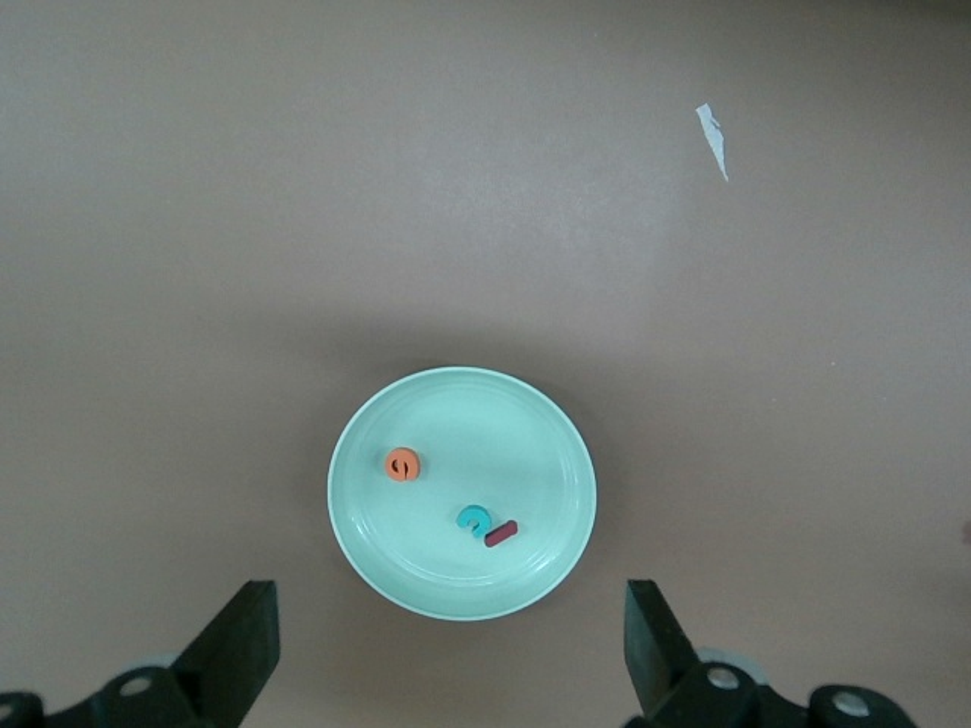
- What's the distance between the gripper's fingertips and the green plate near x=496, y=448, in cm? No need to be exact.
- 28 centimetres
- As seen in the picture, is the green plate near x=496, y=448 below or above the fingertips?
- above
